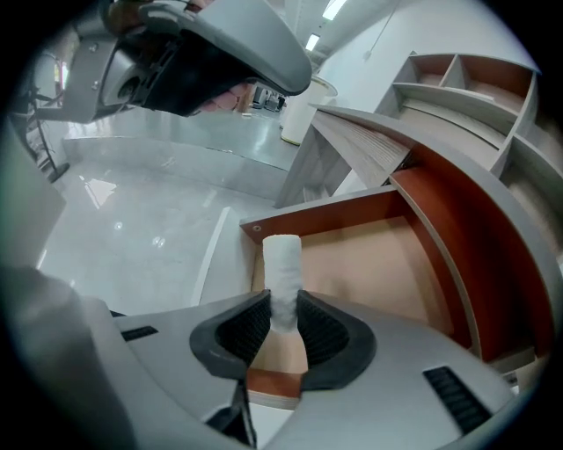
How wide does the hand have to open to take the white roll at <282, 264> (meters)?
My estimate is 0.033 m.
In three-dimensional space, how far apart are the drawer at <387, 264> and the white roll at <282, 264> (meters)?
Just about 0.130 m.
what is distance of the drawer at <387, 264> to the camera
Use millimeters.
Around 134 mm.
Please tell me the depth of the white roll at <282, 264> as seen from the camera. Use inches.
Estimated at 4.3 in.
